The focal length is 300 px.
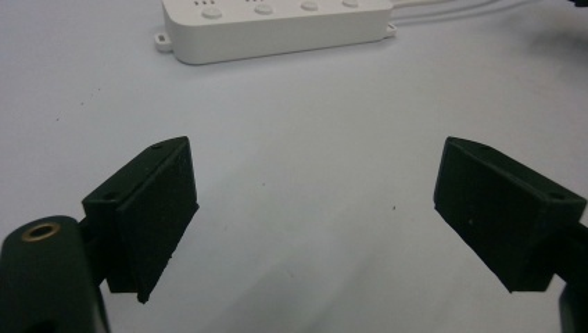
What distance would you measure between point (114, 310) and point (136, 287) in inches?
2.38

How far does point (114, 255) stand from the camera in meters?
0.067

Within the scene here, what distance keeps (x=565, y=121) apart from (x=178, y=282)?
0.299 m

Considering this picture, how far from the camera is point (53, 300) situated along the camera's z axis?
0.048m

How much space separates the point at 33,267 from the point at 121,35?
0.261 m

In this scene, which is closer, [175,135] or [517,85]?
[175,135]

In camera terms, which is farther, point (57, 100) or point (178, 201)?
point (57, 100)

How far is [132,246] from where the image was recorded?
67 mm

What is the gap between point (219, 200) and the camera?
15.3 centimetres

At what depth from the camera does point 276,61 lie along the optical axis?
9.96 inches

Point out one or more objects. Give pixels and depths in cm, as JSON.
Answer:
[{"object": "power strip", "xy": [278, 22], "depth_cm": 23.9}]

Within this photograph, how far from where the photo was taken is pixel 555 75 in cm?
28.9

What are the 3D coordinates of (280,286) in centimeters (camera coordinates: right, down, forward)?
(-0.5, 5.1, 12.7)

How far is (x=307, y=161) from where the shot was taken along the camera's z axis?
0.178 m

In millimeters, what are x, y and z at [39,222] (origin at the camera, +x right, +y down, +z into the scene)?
(-56, 13, 66)

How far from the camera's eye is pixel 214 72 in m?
0.233

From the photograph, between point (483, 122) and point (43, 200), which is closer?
point (43, 200)

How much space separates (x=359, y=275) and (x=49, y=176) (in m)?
0.162
